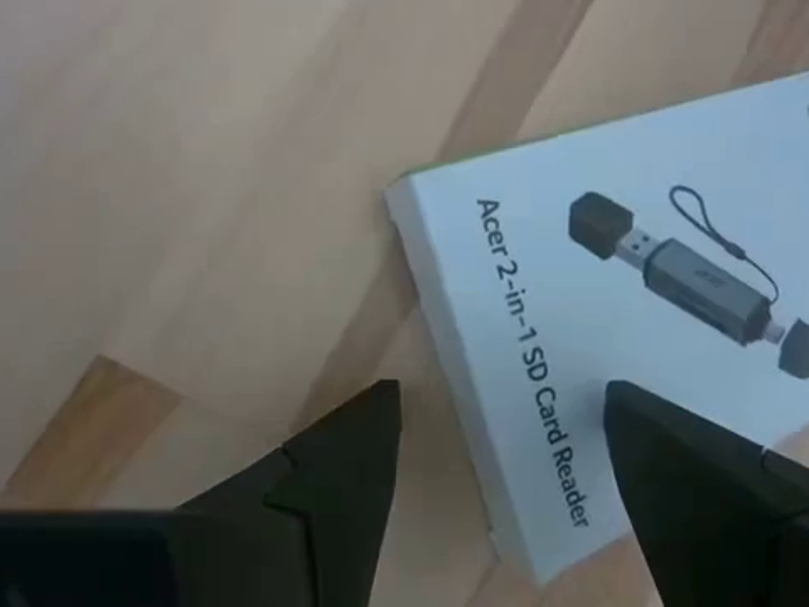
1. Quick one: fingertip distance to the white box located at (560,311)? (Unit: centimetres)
About 2.1 cm.
